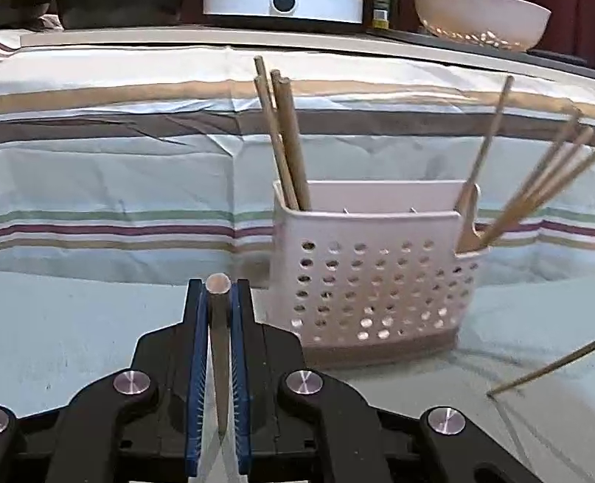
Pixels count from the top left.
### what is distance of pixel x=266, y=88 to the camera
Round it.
Roughly 25 cm

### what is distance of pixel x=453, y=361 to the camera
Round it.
Roughly 40 cm

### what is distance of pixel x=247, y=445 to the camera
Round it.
Roughly 7 cm

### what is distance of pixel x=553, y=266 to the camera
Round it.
Roughly 62 cm

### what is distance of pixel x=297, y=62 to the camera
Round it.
Roughly 51 cm

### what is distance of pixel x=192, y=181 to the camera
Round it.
Roughly 52 cm

